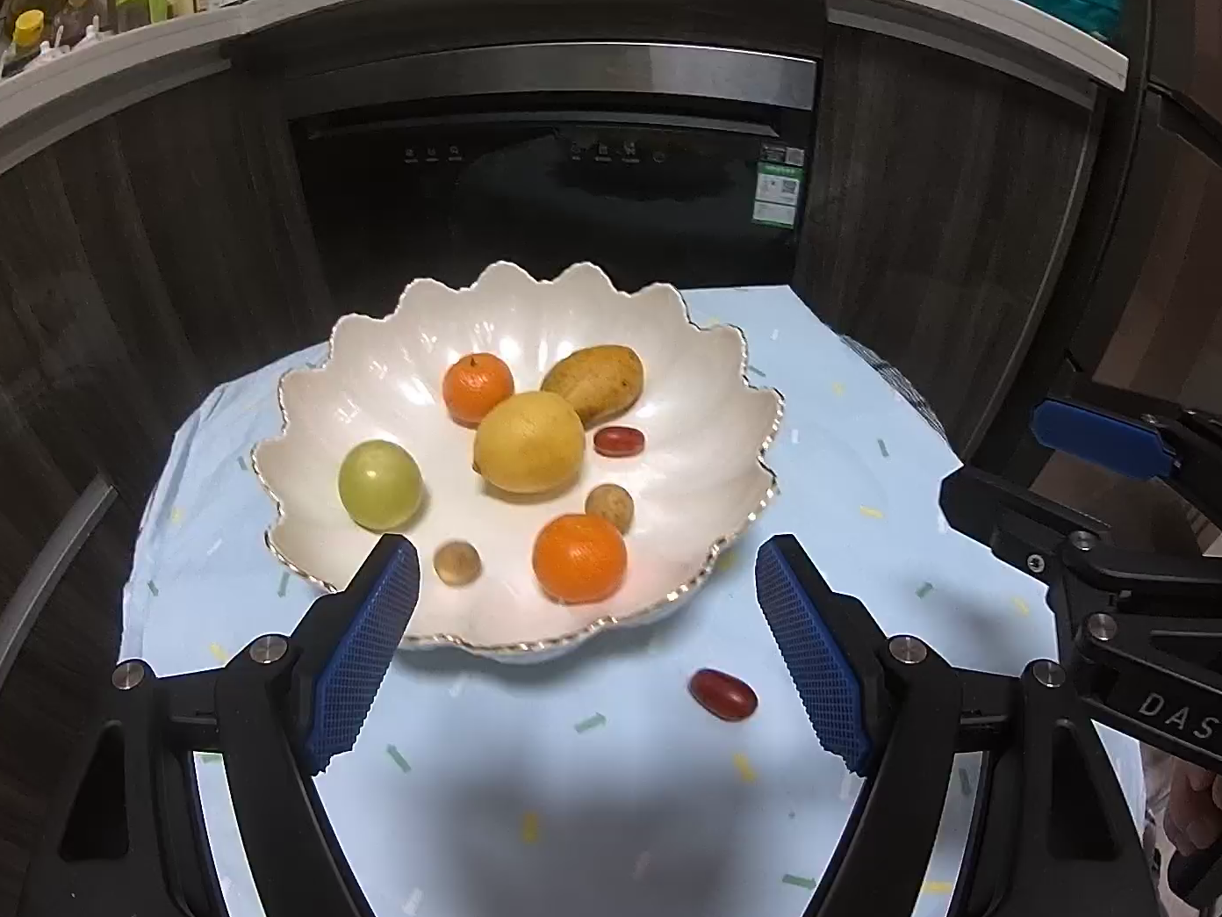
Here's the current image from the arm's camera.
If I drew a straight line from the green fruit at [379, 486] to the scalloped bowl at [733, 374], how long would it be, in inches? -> They're about 8.2in apart.
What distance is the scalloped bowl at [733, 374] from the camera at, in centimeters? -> Roughly 31.1cm from the viewpoint.
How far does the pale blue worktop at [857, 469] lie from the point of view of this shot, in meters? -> About 0.317m.
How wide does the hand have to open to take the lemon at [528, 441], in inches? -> My estimate is 2.4in.
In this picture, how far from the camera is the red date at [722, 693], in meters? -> 0.208m or so.
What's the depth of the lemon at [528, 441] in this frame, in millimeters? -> The lemon at [528, 441] sits about 278mm away.
